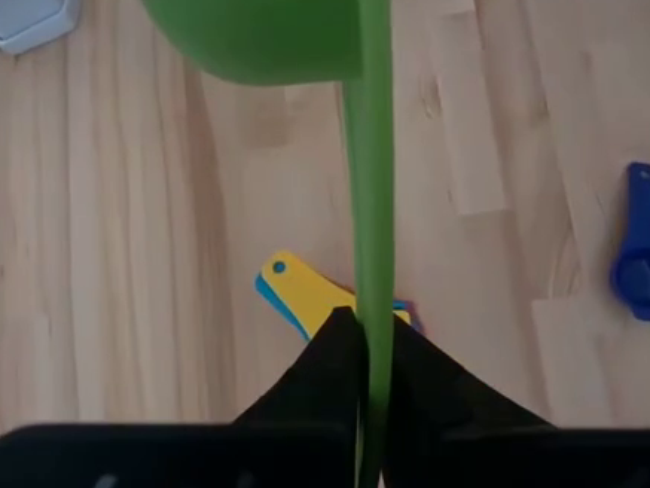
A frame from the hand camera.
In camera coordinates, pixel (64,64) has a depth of 45.2 cm.
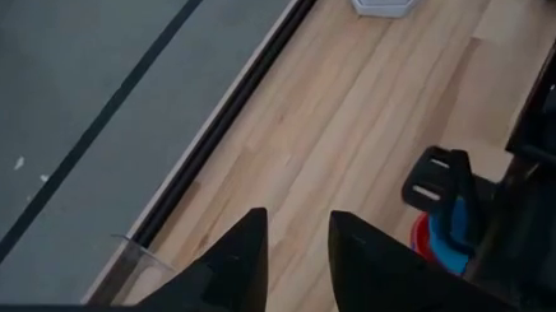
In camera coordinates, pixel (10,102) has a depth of 193.9 cm.
